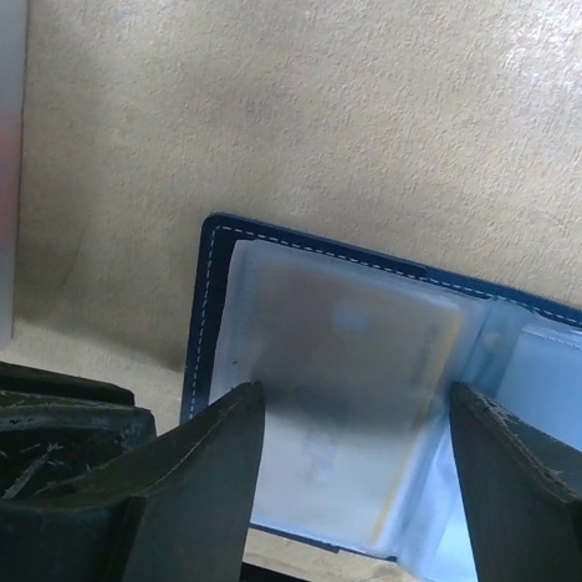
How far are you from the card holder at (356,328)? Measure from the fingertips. Around 0.020m to the card holder at (356,328).
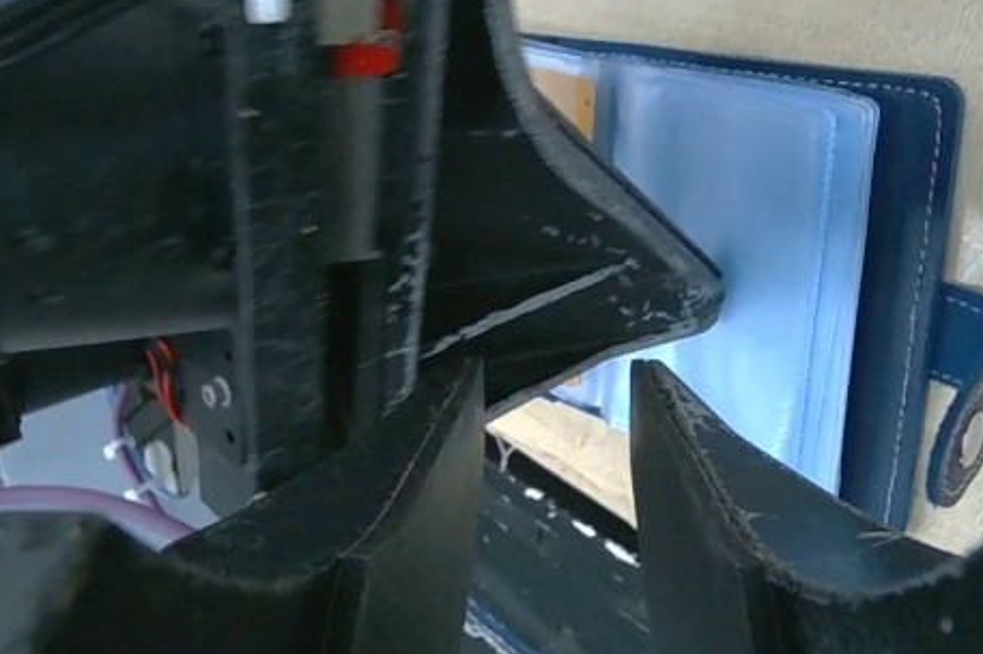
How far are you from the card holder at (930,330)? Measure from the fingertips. Around 0.086m to the card holder at (930,330).
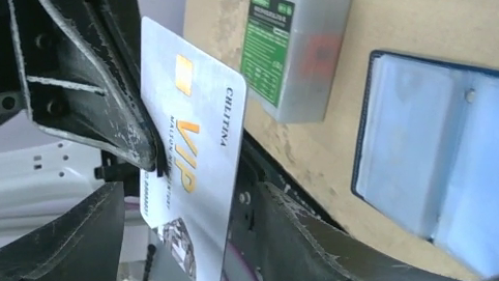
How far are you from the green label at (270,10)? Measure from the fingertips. Around 0.239m to the green label at (270,10).
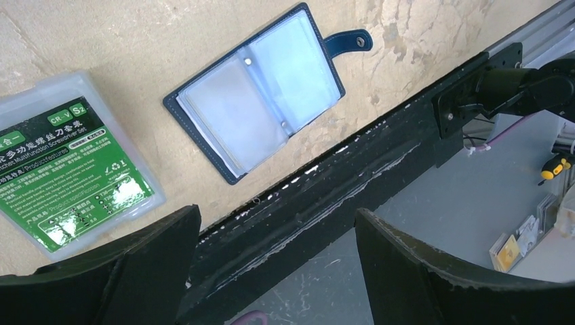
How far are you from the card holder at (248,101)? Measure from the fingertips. Around 0.142m to the card holder at (248,101).
